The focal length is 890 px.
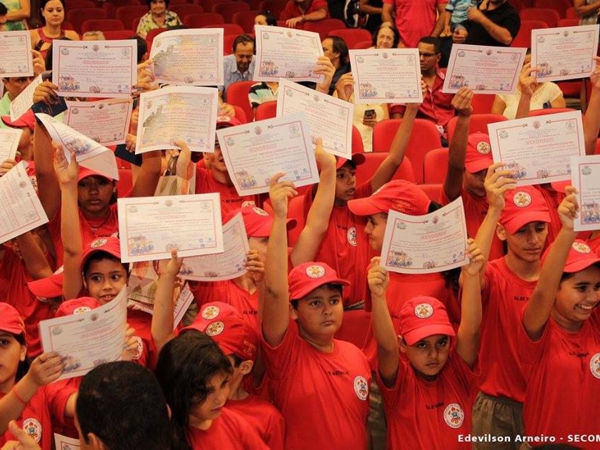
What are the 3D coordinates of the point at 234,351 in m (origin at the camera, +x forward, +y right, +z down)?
(3.30, -0.24, 0.47)

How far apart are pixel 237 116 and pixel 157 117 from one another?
2.03 metres

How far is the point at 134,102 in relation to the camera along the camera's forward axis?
527cm

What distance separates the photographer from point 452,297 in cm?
411

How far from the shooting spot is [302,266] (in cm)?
366

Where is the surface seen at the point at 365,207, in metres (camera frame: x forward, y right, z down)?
(4.24, 0.31, -0.08)

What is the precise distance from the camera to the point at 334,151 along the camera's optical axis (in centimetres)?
418

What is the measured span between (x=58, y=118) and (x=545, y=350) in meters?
3.15

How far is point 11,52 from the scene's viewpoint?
16.0 ft

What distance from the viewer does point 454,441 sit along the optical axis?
11.5 ft

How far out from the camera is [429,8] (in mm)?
7948

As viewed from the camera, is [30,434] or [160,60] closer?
[30,434]

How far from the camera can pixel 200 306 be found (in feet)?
12.7

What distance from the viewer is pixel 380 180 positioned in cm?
479

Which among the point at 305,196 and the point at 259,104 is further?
the point at 259,104

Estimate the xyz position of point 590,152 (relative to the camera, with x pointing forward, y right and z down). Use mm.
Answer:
(4947, 1609, -399)

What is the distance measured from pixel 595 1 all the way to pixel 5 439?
670 centimetres

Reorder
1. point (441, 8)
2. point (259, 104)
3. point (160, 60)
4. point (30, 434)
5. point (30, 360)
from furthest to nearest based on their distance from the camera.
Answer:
point (441, 8), point (259, 104), point (160, 60), point (30, 360), point (30, 434)

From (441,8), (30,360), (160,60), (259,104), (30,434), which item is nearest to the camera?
(30,434)

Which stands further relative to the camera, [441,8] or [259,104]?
[441,8]

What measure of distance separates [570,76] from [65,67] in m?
2.70

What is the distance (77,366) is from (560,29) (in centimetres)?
323

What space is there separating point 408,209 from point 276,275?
1047 mm
